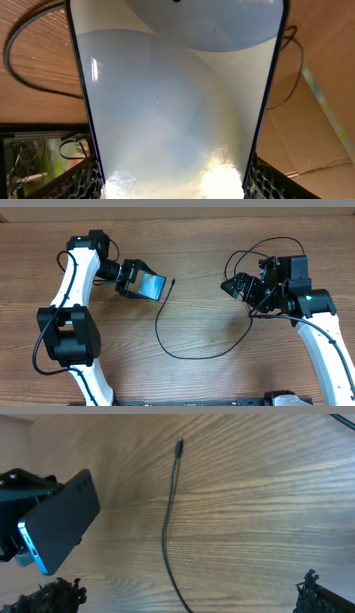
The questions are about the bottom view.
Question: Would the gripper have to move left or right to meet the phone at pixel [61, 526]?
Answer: left

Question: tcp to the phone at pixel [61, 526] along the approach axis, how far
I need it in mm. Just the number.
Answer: 167

